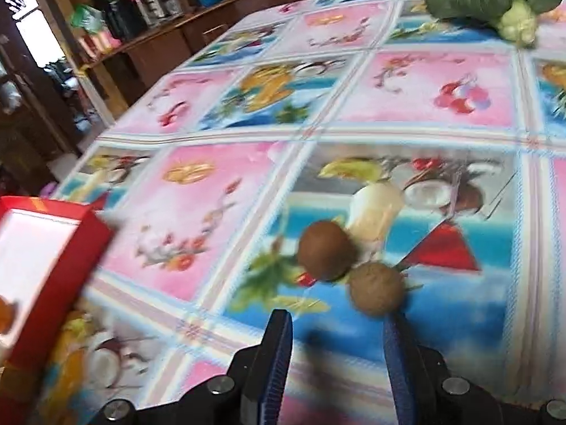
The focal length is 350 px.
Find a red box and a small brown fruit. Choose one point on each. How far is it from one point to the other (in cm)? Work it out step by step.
Red box: pixel (41, 249), depth ≈ 23.3 cm
Small brown fruit: pixel (328, 251), depth ≈ 14.1 cm
Difference in the image plane ≈ 26.3 cm
Depth difference = 23.3 − 14.1 = 9.2 cm
Distance = √(difference in the image plane² + depth difference²) = √(26.3² + 9.2²) = 27.9 cm
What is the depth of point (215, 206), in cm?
21.1
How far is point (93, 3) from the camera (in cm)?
131.4
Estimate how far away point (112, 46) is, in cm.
134.6
